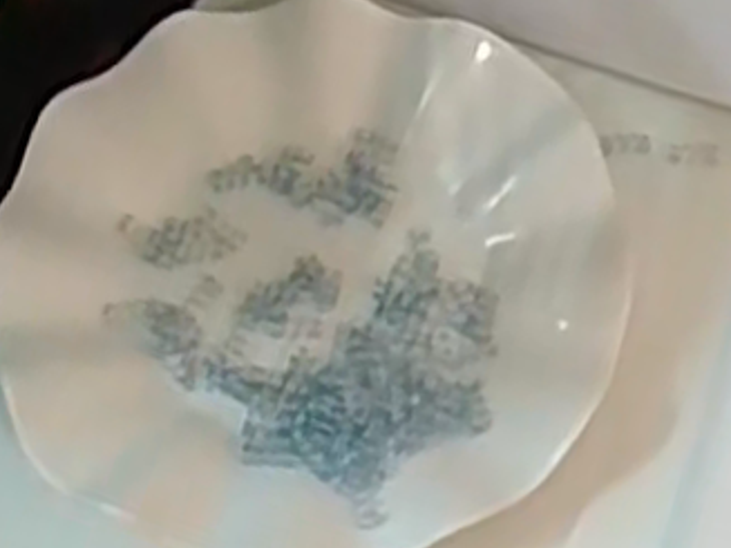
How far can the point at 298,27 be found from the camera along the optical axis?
47.7cm

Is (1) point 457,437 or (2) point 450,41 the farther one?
(2) point 450,41

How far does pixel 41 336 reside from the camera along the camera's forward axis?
43.1cm

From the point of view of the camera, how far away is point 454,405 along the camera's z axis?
42.4 centimetres

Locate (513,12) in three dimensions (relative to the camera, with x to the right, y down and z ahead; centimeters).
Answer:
(4.7, -8.3, 47.6)

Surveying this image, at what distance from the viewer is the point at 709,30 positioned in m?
0.435

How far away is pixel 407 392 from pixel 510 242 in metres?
0.059

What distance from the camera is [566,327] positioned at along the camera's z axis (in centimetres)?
43.1

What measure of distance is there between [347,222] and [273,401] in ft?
0.216

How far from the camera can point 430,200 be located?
1.513 ft

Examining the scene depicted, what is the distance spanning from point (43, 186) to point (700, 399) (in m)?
0.208

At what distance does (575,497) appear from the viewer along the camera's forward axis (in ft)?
1.384

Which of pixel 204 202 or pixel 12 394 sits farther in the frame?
pixel 204 202

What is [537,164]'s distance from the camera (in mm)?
458

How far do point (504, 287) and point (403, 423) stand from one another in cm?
5.5

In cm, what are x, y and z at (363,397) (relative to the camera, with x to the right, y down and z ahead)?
(-0.1, 3.6, 42.8)

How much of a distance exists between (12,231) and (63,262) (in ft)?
0.058

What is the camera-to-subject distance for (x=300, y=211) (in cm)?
46.3

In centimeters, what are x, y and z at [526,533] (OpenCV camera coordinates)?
(4.6, 7.4, 41.6)

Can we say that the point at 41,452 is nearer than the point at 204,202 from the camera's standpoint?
Yes
